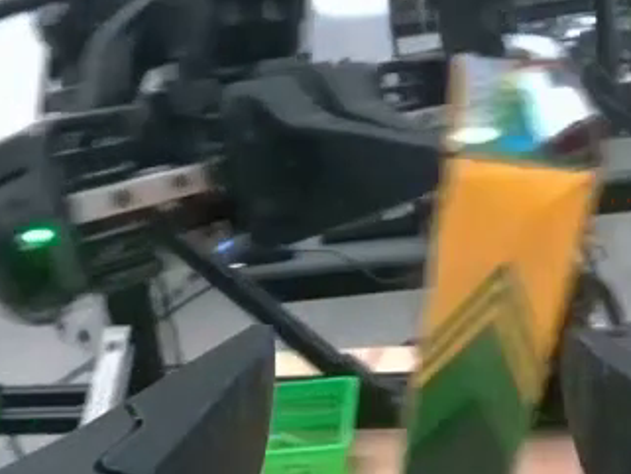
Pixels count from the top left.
Prompt: The box near <504, 317> is how far from the camera, in inches?
Response: 5.1 inches

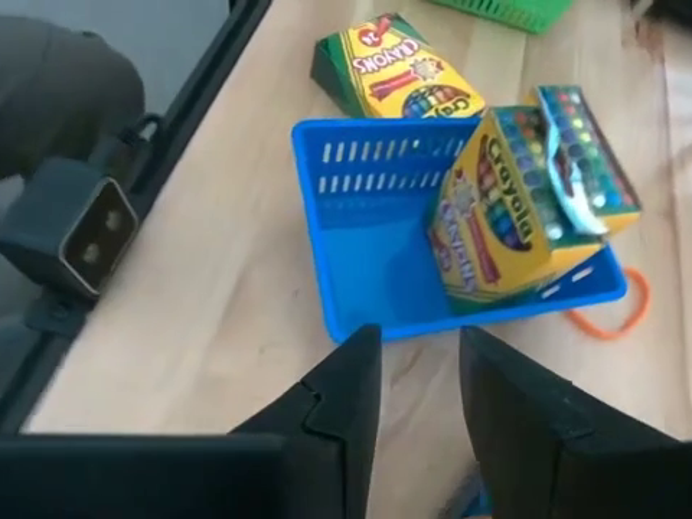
Prompt: The slotted blue plastic tray near <402, 274> is how far from the camera, in inches?
Response: 10.6 inches

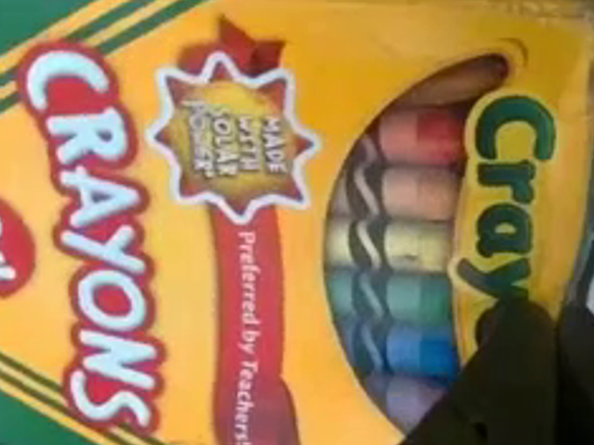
Prompt: The spot at <107, 115> is how far from the camera, in inches?
Response: 4.3 inches

